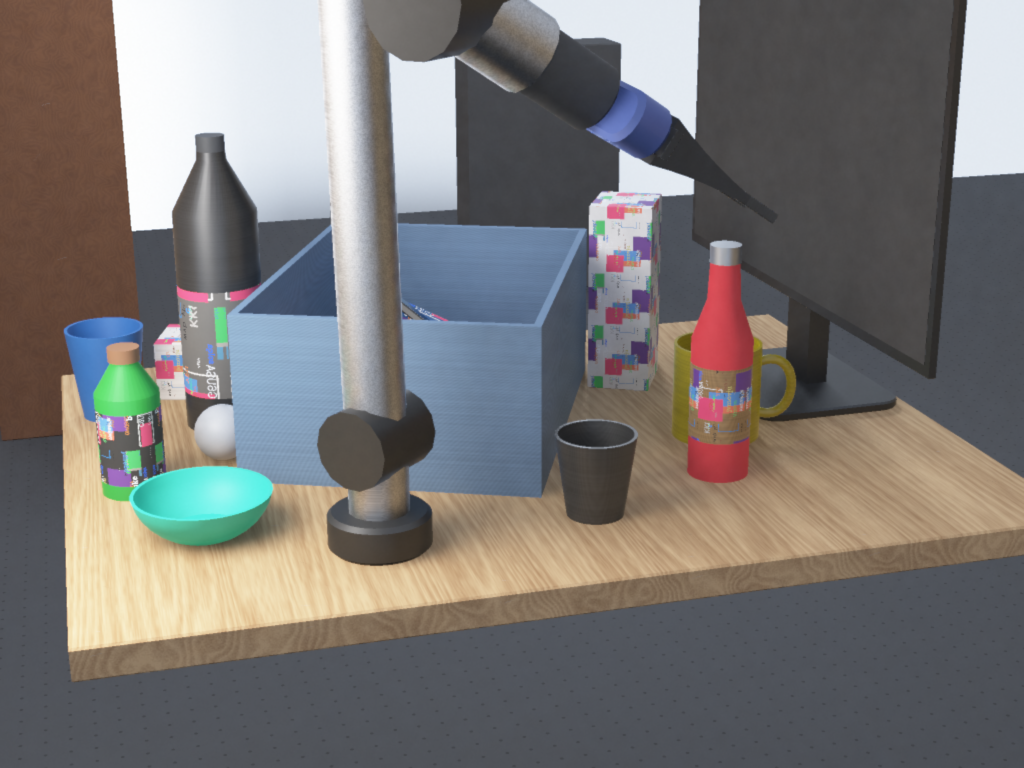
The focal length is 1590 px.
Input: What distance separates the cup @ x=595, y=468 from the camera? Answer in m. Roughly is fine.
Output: 1.4 meters
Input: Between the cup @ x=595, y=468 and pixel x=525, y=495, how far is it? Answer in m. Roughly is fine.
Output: 0.1 meters
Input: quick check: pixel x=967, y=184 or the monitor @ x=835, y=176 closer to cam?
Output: the monitor @ x=835, y=176
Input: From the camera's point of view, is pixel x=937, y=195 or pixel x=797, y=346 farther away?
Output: pixel x=797, y=346
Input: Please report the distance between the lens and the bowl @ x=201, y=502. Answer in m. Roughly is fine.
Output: 1.5 meters
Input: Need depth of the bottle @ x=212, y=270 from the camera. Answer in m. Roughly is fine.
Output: 1.6 meters
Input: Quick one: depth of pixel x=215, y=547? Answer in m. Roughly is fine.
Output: 1.4 meters
